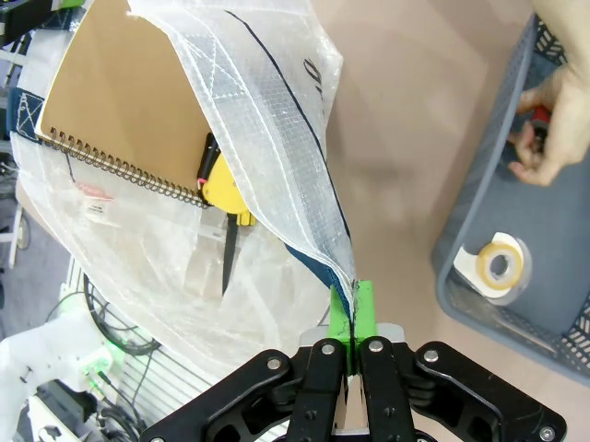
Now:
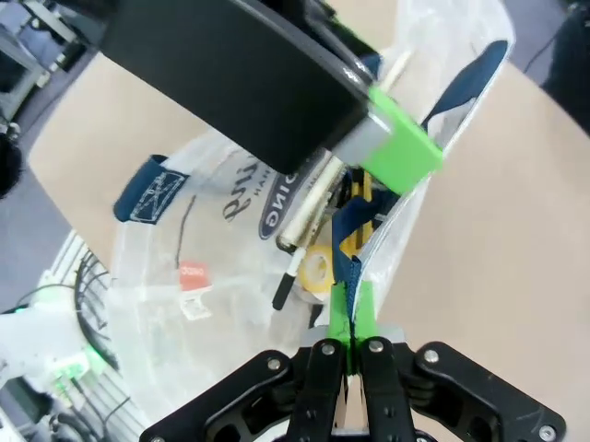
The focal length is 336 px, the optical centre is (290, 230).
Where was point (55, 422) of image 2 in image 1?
[100, 417]
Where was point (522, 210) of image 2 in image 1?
[455, 99]
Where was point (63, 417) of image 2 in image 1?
[105, 411]
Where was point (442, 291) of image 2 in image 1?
[371, 211]
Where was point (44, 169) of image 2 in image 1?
[28, 199]
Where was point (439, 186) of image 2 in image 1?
[345, 101]
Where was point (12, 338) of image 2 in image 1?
[36, 347]
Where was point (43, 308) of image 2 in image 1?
[64, 316]
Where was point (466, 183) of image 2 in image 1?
[377, 88]
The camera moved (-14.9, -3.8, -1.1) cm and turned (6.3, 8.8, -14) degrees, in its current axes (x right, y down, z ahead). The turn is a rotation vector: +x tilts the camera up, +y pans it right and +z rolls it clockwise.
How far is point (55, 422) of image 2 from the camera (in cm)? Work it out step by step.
Match in image 1: (100, 417)
Lens distortion: too large to triangulate
Depth ≈ 54.1 cm
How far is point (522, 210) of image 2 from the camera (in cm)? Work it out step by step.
Match in image 1: (455, 99)
Lens distortion: too large to triangulate
Depth ≈ 36.8 cm
